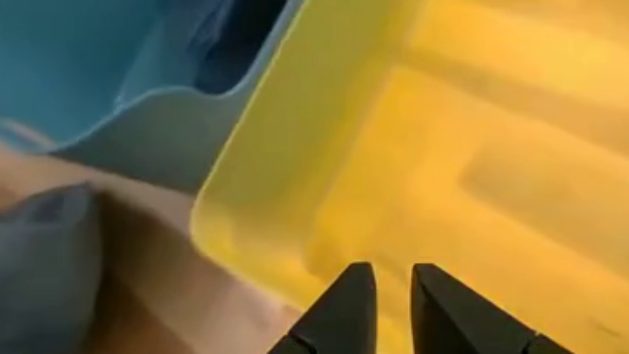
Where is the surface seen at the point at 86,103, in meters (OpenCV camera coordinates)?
(-0.137, -0.044, 0.347)

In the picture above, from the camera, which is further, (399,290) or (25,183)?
(25,183)

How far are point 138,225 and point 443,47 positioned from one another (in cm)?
20.1

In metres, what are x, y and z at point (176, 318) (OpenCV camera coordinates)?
(-0.073, 0.075, 0.302)

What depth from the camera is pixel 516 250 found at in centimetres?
22.9

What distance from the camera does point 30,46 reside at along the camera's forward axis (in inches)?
12.71

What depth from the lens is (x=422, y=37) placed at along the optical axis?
11.35 inches

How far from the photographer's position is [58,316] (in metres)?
0.271

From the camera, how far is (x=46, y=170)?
402mm

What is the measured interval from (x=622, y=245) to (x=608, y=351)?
0.134ft

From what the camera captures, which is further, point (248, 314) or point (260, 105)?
point (248, 314)

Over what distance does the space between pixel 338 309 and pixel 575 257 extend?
0.168 meters

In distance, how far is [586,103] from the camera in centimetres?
23.6

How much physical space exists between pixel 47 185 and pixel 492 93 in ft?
0.987

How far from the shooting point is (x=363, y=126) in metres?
0.286

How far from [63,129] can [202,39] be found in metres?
0.093

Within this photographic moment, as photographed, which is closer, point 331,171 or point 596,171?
point 596,171

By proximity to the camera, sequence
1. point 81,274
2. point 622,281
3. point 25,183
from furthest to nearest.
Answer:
point 25,183 > point 81,274 > point 622,281

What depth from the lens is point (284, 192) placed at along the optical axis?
10.24 inches

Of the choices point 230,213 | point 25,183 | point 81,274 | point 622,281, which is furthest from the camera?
point 25,183

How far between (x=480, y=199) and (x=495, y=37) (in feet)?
0.268

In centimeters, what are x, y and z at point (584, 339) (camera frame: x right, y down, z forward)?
(10.2, 6.1, 20.6)

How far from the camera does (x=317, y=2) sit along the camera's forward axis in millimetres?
234
